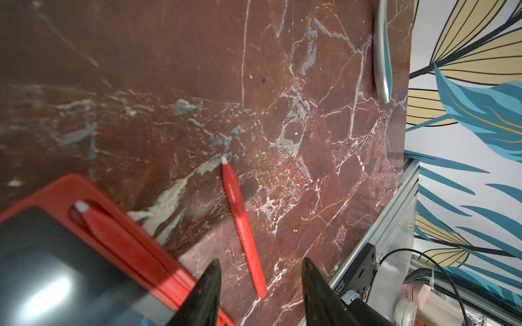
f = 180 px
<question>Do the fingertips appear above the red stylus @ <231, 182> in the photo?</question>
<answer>No.</answer>
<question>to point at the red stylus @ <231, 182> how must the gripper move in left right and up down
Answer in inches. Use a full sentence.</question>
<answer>Aiming the tool tip at the red stylus @ <231, 182> without moving forward requires 0.7 inches left and 1.1 inches up.</answer>
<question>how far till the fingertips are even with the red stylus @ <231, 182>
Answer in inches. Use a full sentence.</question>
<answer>The fingertips would draw level with the red stylus @ <231, 182> after a forward move of 1.3 inches.</answer>
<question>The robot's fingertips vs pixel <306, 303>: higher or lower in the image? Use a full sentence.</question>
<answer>In the image, the robot's fingertips appear higher than pixel <306, 303>.</answer>
